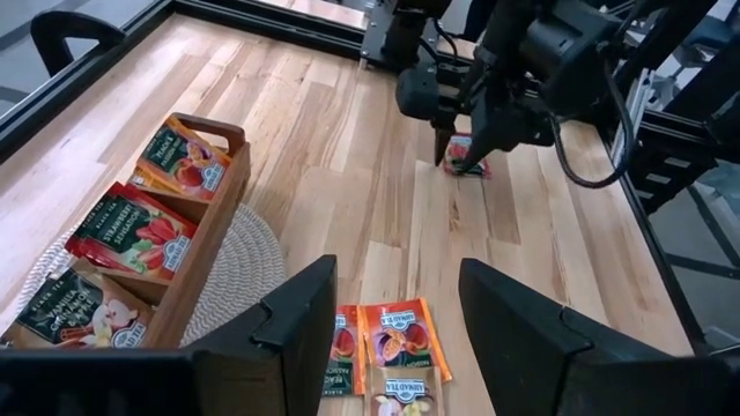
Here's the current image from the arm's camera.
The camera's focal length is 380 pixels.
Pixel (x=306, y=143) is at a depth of 46.4cm.
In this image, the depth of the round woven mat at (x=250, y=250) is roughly 34.7cm.
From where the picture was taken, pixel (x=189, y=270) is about 27.7cm away.
